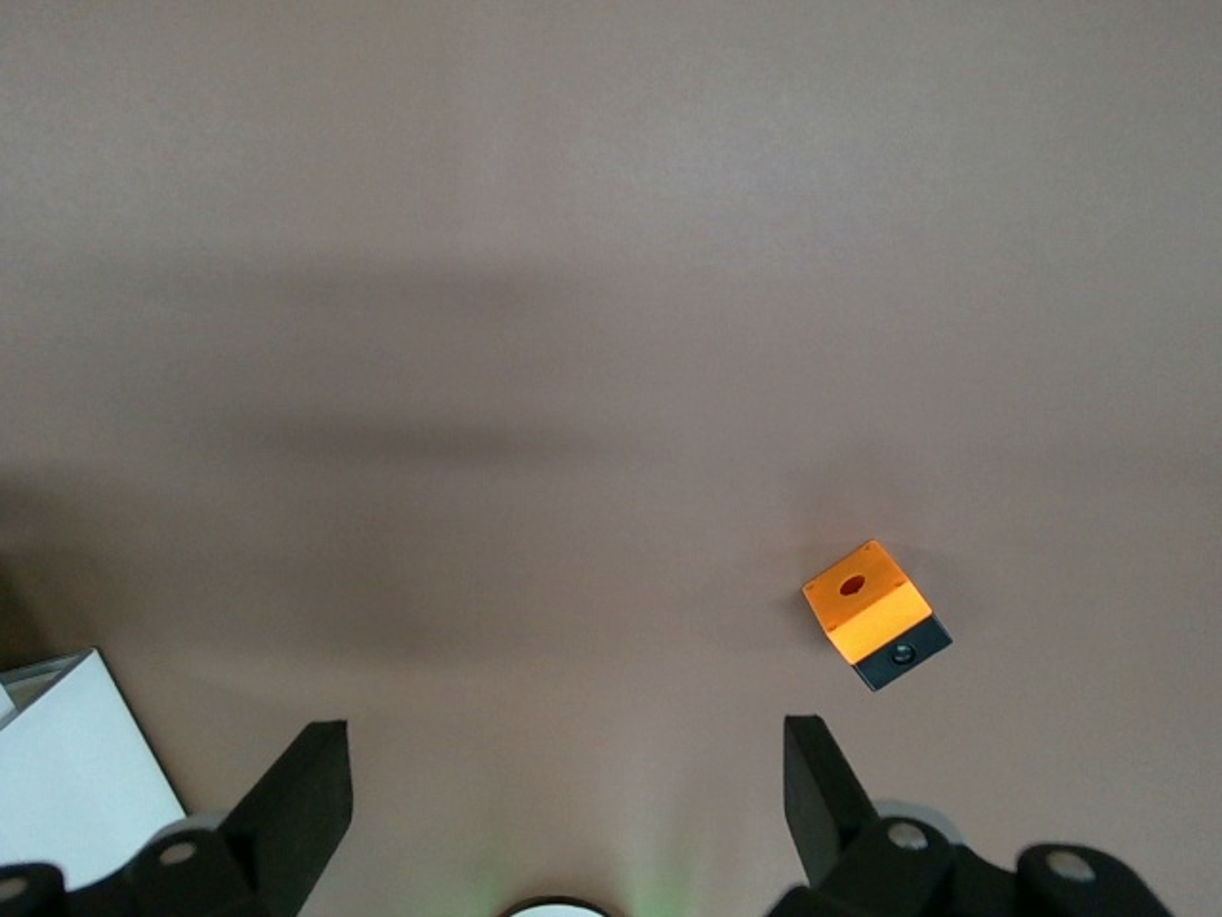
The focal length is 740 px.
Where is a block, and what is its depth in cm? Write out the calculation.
Position in the image: (875, 619)
Opposite edges: (840, 563), (909, 667)
Apparent size = √((909 − 840)² + (667 − 563)²) = 125 px
Actual size ≈ 9.3 cm
Depth = focal length × actual size ÷ apparent size = 740 × 9.3 ÷ 125 = 55.1 cm
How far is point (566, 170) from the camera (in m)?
0.505
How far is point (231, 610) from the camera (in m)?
0.604
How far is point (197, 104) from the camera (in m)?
0.488
